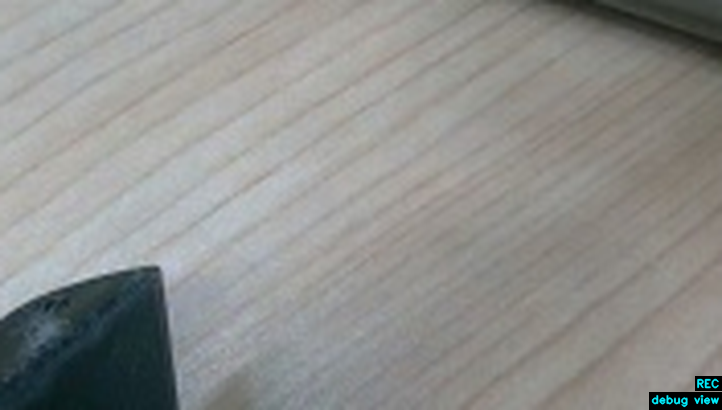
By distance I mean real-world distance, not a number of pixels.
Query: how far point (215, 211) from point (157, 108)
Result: 18 mm
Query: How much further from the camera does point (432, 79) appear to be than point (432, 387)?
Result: 21 mm
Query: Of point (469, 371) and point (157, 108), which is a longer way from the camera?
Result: point (157, 108)
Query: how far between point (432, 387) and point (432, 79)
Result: 43 mm
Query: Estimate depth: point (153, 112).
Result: 125 mm
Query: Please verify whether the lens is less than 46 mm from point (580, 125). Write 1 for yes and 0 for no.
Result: 0
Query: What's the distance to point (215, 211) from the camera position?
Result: 116 mm
